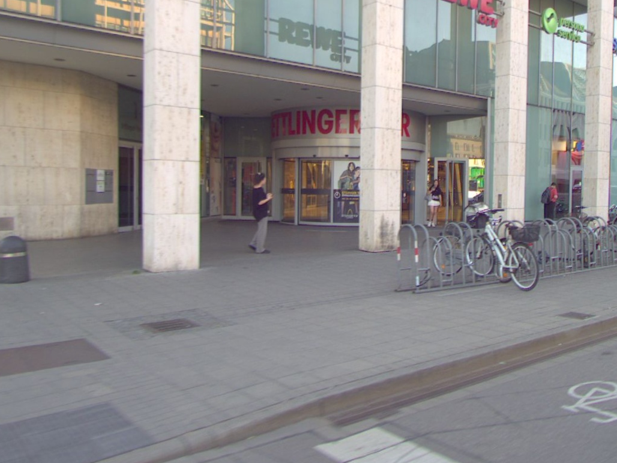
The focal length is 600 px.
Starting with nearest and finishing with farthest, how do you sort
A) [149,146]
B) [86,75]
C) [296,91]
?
[149,146], [86,75], [296,91]

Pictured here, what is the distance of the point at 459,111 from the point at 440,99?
272 centimetres

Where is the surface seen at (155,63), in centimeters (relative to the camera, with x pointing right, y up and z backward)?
(-259, 275, -1025)

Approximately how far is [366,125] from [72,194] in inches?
305

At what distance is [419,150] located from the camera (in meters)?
22.3

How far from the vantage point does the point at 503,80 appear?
1635cm

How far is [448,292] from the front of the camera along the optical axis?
8444 millimetres

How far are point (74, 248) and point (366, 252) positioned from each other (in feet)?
21.0

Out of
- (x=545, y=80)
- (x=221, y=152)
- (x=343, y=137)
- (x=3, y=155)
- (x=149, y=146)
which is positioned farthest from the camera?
(x=221, y=152)

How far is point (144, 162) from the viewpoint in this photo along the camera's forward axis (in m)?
10.6

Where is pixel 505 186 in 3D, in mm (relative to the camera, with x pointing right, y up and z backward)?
(5598, 1226, -16450)

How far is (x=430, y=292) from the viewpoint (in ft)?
28.1

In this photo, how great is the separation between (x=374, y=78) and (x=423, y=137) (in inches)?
366

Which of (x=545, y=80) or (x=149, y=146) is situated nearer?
(x=149, y=146)

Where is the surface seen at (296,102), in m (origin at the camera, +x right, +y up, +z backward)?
(-0.40, 4.38, -21.05)

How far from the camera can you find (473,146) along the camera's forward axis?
22.3m

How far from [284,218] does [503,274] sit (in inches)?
630

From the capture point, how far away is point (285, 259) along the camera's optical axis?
467 inches

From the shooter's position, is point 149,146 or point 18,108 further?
point 18,108

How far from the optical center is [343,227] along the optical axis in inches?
759

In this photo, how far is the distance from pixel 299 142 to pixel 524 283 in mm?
13686

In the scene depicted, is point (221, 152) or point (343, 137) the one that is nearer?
point (343, 137)

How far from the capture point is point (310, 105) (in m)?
20.9
